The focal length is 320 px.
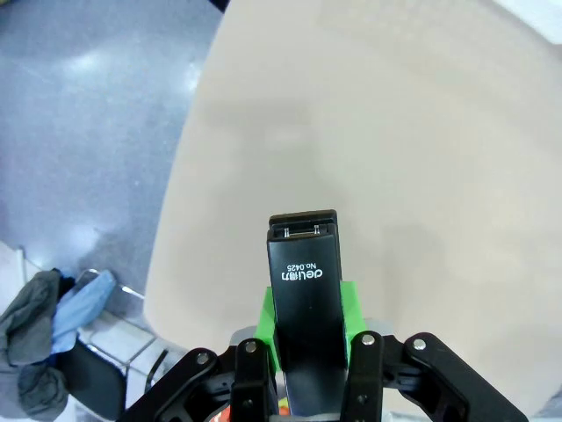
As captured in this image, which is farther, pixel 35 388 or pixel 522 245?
pixel 35 388

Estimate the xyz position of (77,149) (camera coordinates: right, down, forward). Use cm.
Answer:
(-94.2, -30.8, 123.8)

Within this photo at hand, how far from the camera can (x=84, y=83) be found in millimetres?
1152

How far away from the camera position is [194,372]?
9.3cm

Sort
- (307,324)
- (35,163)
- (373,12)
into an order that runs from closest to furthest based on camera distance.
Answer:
1. (307,324)
2. (373,12)
3. (35,163)

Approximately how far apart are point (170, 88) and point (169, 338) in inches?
42.44

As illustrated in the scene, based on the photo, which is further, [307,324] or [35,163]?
[35,163]

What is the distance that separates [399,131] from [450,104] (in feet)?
0.171

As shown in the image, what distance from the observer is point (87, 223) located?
4.389 ft

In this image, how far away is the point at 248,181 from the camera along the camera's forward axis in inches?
10.12

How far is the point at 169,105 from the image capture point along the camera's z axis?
1148 millimetres

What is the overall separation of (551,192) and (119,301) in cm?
169.1

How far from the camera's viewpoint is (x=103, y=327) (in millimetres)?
1507

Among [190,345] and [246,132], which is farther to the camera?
[190,345]

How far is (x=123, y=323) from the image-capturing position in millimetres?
1478

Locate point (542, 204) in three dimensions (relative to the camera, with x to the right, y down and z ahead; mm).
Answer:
(253, -11, 235)

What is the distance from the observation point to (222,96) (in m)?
0.238

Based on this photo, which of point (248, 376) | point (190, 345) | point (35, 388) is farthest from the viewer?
point (35, 388)

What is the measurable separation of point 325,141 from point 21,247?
2.023 meters

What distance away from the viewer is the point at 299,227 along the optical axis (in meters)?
0.130

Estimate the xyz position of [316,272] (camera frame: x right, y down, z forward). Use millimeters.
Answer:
(13, 22, 122)

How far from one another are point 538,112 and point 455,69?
97 millimetres

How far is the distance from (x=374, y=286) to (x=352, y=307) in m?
0.158
